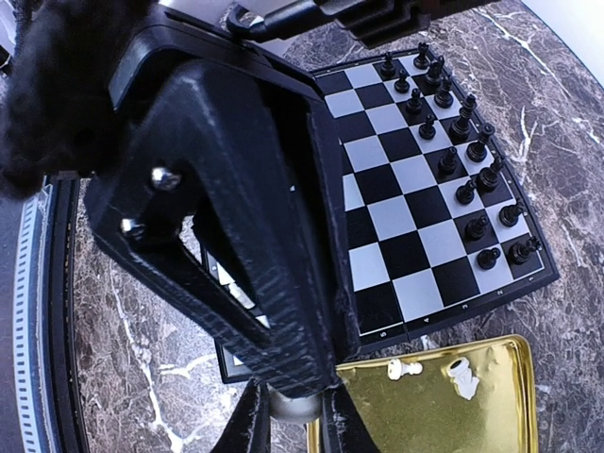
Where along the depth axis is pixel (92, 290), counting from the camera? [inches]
11.5in from the camera.

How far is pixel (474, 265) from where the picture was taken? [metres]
I'd say 0.219m.

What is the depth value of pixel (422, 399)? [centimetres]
It's 20.4cm away.

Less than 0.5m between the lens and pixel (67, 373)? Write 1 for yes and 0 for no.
1

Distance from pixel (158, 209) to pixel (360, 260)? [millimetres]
Close to 184mm.

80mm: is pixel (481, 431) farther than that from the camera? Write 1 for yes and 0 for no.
1

